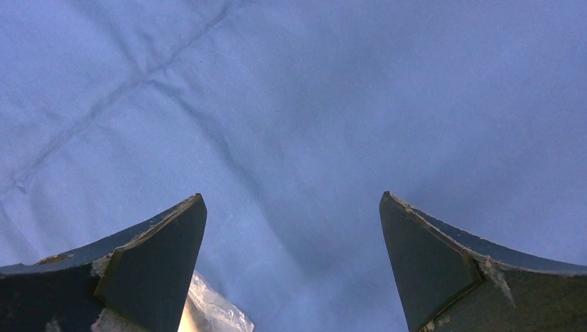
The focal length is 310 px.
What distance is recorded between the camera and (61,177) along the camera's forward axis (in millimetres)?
229

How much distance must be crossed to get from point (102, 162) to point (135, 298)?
0.18 m

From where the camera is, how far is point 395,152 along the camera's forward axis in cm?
22.7

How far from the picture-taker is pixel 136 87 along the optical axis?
0.23m

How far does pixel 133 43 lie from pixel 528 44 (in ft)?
0.95

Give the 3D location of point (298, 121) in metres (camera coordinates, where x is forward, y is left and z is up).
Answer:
(0.227, -0.004, 0.032)

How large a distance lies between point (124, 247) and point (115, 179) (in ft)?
0.56

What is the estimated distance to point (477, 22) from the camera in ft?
0.73

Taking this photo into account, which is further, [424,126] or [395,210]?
[424,126]

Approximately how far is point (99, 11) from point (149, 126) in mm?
91

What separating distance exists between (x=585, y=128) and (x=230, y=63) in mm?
264

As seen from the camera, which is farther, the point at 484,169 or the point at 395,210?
the point at 484,169

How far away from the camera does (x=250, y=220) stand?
22.9cm

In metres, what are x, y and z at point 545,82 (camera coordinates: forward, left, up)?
(0.224, -0.185, 0.061)

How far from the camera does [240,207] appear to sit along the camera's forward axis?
0.751ft

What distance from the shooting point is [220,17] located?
225 mm

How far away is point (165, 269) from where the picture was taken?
4.07 inches

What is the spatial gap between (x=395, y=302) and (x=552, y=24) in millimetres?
234

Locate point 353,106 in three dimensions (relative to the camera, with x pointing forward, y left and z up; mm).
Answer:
(226, -44, 44)

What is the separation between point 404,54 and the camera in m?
0.23
